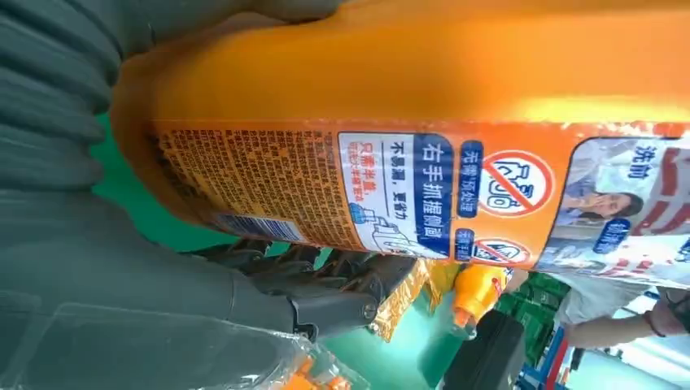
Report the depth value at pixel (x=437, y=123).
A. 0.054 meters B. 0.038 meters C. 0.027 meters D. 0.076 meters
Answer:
D
